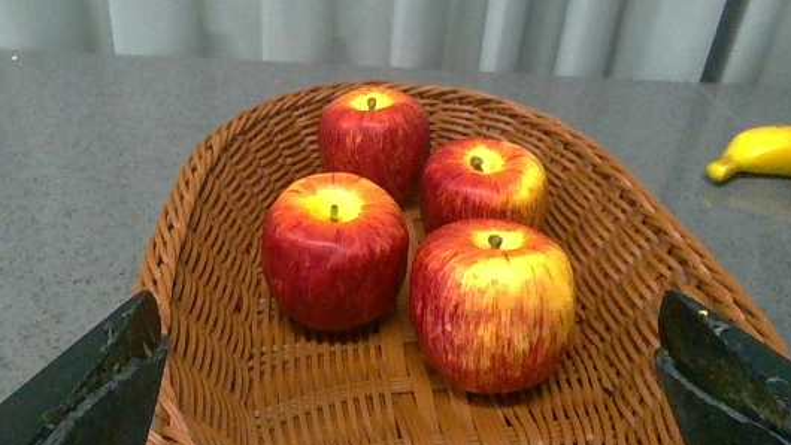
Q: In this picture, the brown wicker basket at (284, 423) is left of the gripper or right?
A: left
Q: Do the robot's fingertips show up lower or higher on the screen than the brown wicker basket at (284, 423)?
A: higher
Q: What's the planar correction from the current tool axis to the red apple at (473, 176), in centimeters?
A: 5.7 cm right; 8.4 cm down
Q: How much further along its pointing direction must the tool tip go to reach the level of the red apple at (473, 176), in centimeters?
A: 18.6 cm
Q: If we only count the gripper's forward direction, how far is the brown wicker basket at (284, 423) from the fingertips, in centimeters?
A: 8.1 cm
